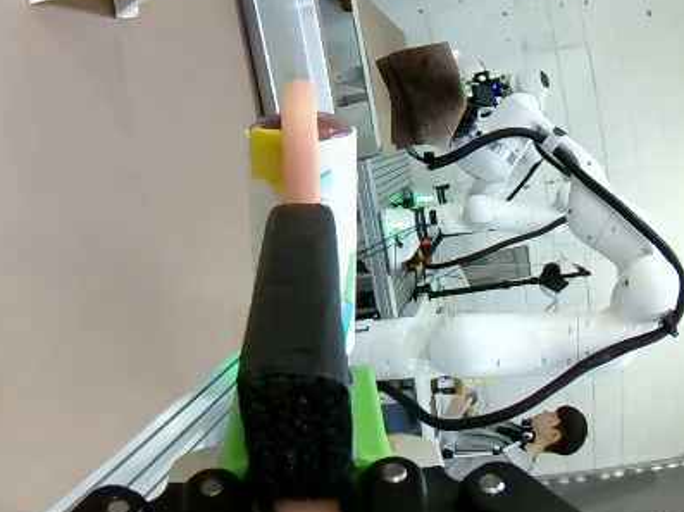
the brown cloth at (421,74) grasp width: 10.6 centimetres
